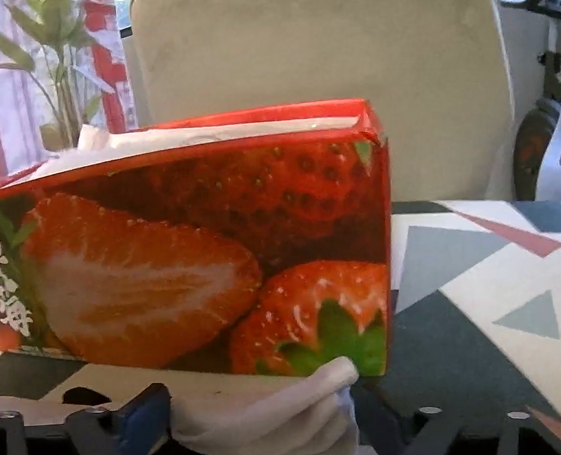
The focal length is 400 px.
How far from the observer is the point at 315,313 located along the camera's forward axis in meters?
0.194

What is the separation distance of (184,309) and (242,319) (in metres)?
0.032

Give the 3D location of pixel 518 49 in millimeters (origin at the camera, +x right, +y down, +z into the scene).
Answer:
(990, -793, 1381)

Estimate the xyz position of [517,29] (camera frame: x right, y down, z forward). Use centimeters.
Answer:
(98.3, -87.7, 134.9)

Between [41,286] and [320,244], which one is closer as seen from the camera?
[320,244]

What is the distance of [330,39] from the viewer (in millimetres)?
388

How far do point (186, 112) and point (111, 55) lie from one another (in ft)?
1.649

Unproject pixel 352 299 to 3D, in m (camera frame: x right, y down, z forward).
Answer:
(0.034, 0.034, 0.188)

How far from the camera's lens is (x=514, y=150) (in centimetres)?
144.0

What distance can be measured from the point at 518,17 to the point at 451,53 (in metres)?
1.438

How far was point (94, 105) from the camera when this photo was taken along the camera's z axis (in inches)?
30.56

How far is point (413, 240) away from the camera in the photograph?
369 millimetres

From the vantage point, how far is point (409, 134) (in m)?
0.449

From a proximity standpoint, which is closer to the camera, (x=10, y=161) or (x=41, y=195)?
(x=41, y=195)

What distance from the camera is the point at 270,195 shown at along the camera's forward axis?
0.175 meters

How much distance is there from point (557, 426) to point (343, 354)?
0.120 meters

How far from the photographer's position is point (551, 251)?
312 mm

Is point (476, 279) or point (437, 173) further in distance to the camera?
point (437, 173)

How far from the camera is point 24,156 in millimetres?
606

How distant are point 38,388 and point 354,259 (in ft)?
0.724

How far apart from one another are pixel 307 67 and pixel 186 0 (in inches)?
5.91

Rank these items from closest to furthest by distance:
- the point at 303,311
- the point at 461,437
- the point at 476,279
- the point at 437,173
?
1. the point at 461,437
2. the point at 303,311
3. the point at 476,279
4. the point at 437,173

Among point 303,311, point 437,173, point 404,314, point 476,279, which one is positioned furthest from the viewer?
point 437,173
